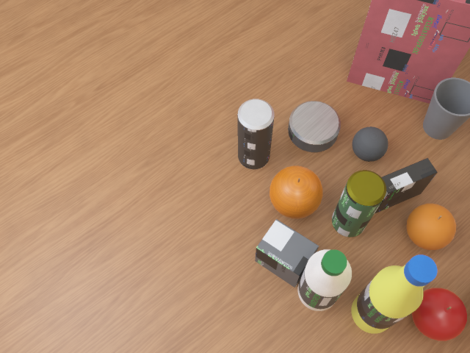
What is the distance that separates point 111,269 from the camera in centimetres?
78.3

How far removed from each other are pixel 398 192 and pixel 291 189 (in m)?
0.16

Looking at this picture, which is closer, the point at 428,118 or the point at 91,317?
the point at 91,317

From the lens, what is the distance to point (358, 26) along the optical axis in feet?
3.23

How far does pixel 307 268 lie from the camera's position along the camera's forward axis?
2.202 feet

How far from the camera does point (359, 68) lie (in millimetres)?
888

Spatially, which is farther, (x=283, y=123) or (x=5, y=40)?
(x=5, y=40)

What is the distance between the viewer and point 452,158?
0.86 meters

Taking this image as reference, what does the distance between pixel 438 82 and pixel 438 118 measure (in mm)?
72

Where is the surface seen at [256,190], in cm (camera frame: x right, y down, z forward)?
(3.5, 2.2, 83.8)

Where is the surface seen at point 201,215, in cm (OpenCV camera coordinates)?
(-5.3, 6.1, 82.0)

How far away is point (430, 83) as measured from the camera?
0.86m

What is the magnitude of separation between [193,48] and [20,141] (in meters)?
0.35

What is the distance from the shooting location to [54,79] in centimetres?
93.6

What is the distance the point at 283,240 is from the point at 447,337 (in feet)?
0.83

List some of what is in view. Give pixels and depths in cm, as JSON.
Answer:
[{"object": "box", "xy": [285, 252], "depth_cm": 72.3}, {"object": "cup", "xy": [452, 101], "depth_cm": 85.9}]

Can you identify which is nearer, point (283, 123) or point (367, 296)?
point (367, 296)

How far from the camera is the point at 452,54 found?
0.79 meters
